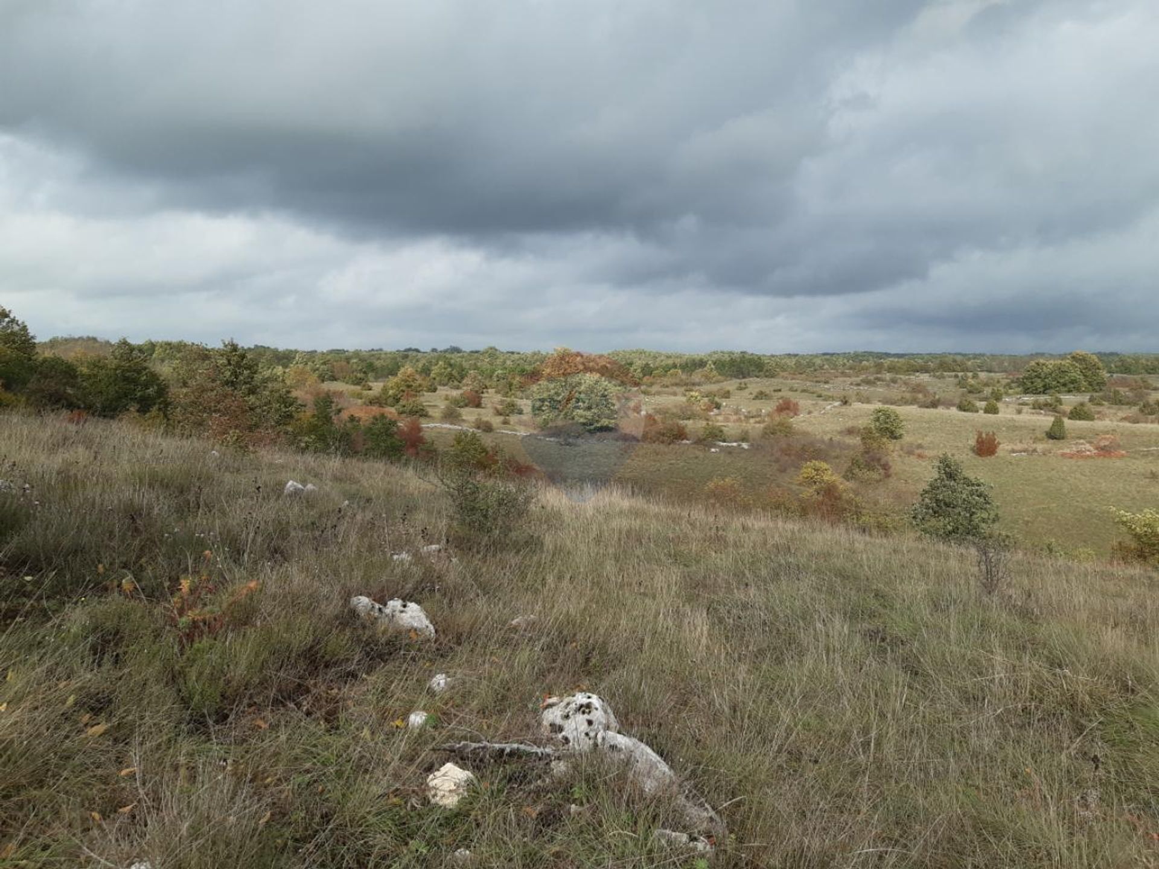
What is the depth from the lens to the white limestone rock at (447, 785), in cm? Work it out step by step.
Edges: (456, 764), (436, 805)
Actual size parallel to the image plane: about 16.2 cm
Apparent size = sqrt((456 - 436)^2 + (805 - 764)^2) = 46 px
Focal length: about 620 px
Depth = focal length * actual size / apparent size = 620 * 16.2 / 46 = 218.3 cm
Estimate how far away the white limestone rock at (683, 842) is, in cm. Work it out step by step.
Edges: (653, 833), (713, 848)
Actual size parallel to the image plane: about 20.6 cm
Apparent size = sqrt((713 - 653)^2 + (848 - 833)^2) = 62 px
Depth = focal length * actual size / apparent size = 620 * 20.6 / 62 = 206.0 cm
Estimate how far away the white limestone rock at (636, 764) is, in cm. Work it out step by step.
Edges: (605, 731), (670, 791)
Actual size parallel to the image plane: about 34.3 cm
Apparent size = sqrt((670 - 605)^2 + (791 - 731)^2) = 88 px
Depth = focal length * actual size / apparent size = 620 * 34.3 / 88 = 241.7 cm
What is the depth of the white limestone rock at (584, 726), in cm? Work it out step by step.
Edges: (540, 722), (618, 722)
Actual size parallel to the image plane: about 33.3 cm
Apparent size = 618 - 540 = 78 px
Depth = focal length * actual size / apparent size = 620 * 33.3 / 78 = 264.7 cm
